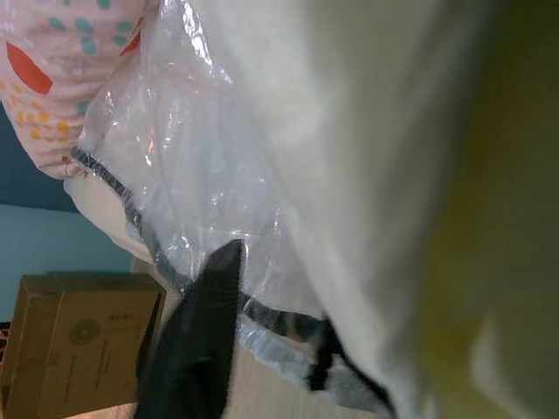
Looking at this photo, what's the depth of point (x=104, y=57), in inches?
Approx. 11.7 inches.
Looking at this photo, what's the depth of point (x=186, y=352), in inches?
Approx. 2.9 inches.
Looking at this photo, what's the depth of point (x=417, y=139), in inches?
Approx. 3.4 inches.
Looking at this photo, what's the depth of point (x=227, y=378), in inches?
Approx. 3.0 inches.
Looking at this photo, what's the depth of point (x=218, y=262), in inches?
Approx. 3.9 inches.
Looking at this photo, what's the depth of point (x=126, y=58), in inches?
Approx. 11.7 inches.
